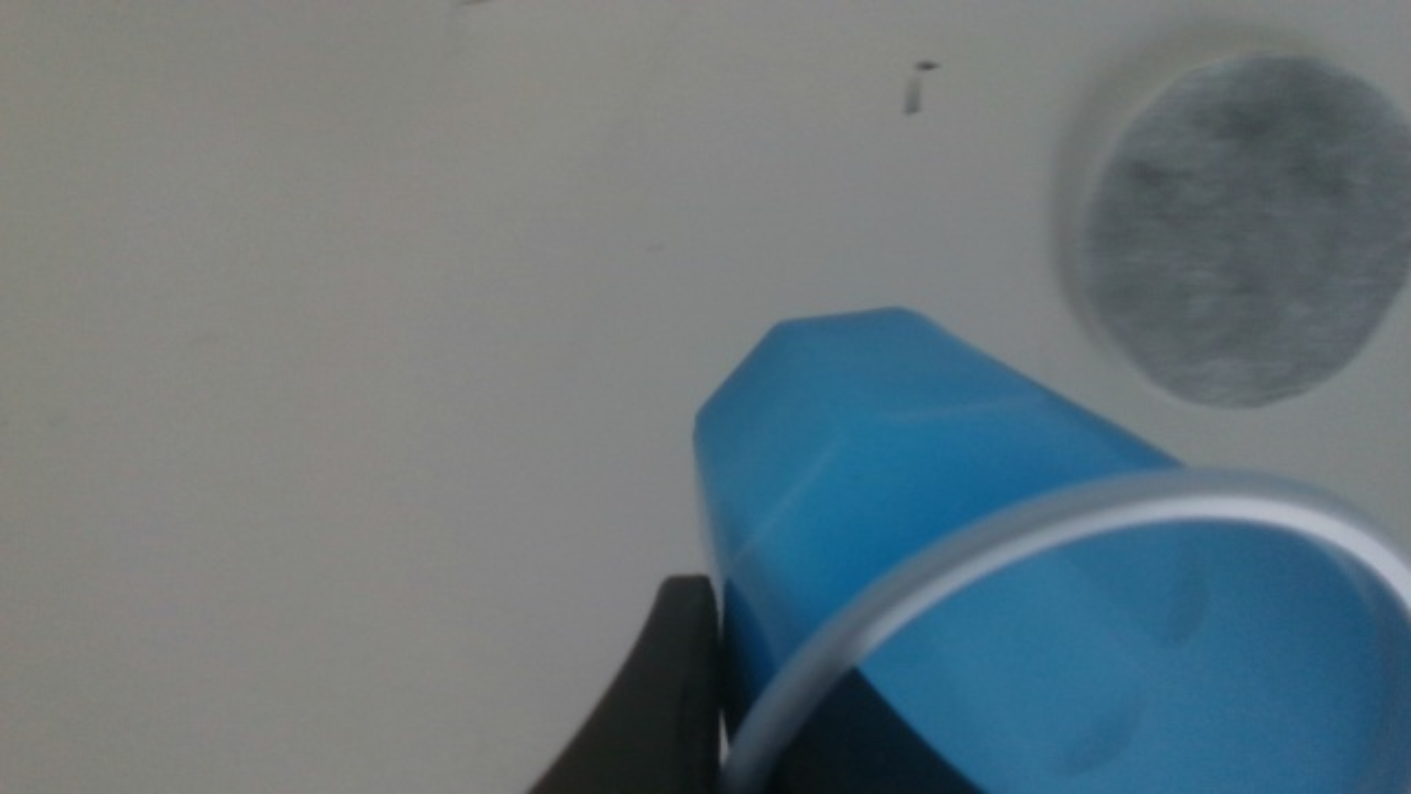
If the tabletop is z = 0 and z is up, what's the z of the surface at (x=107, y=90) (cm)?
0.0 cm
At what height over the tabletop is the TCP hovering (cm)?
13.6 cm
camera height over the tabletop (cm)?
25.2 cm
